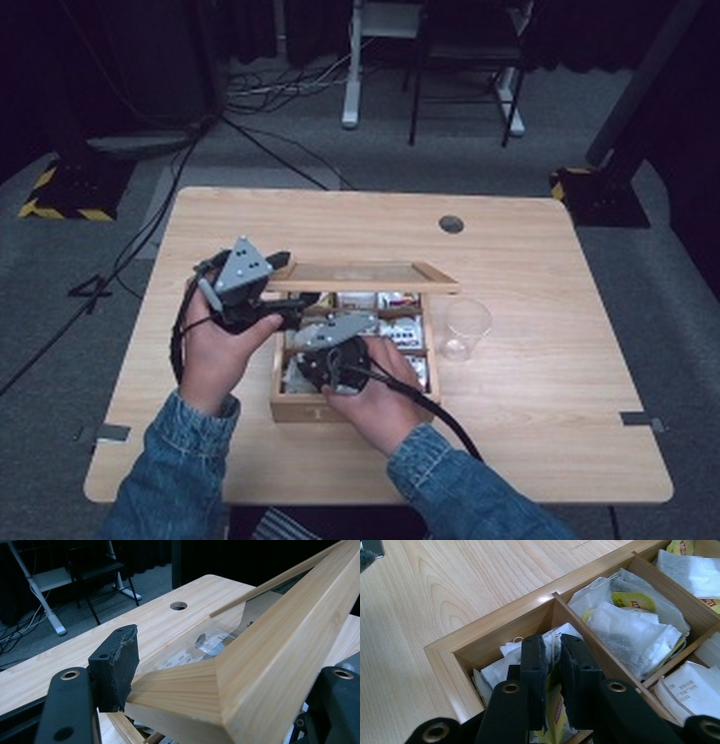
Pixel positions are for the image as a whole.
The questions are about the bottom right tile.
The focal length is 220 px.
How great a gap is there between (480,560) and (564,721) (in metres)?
0.219

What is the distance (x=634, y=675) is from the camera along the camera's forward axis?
115 mm

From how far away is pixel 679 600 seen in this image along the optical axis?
13.8 centimetres

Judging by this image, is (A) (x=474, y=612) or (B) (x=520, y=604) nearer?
(B) (x=520, y=604)

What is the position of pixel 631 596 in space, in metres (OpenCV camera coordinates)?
(0.061, -0.030, 0.145)

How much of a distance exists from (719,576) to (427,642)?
0.240m

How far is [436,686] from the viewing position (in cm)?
17.7

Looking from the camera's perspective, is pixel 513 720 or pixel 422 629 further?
pixel 422 629

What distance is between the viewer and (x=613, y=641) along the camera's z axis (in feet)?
0.438

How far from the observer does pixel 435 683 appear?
0.178 metres

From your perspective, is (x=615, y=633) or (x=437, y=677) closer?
(x=437, y=677)

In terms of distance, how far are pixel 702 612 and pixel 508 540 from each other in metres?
0.222

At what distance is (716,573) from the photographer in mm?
158

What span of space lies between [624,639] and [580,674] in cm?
7.0

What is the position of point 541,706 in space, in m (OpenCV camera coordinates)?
(0.001, 0.022, 0.074)

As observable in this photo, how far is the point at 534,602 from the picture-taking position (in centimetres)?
12.8

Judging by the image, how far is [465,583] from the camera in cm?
23.2
